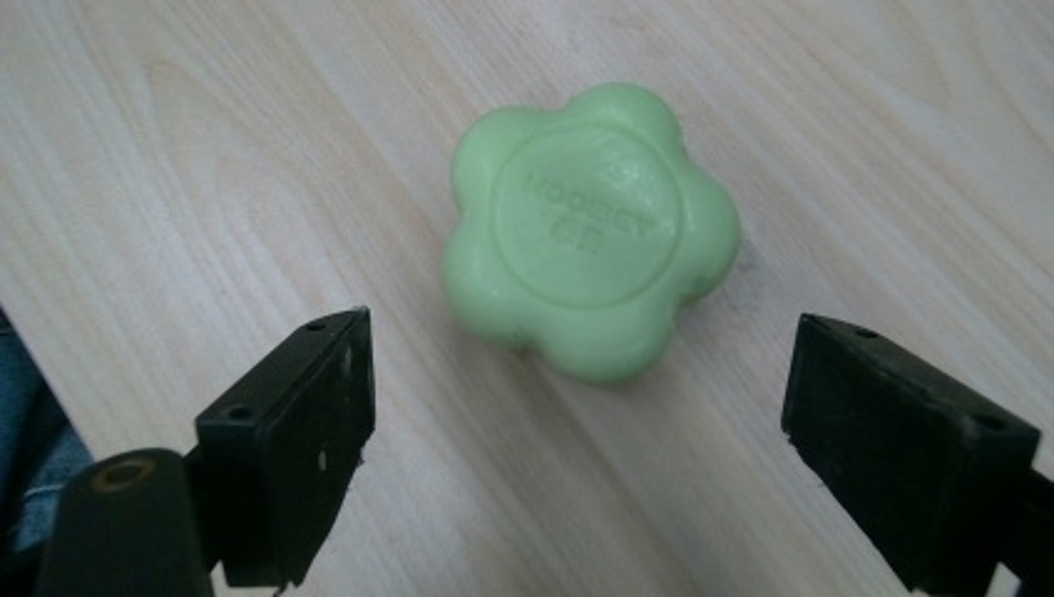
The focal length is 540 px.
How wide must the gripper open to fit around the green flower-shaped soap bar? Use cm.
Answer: 5.7
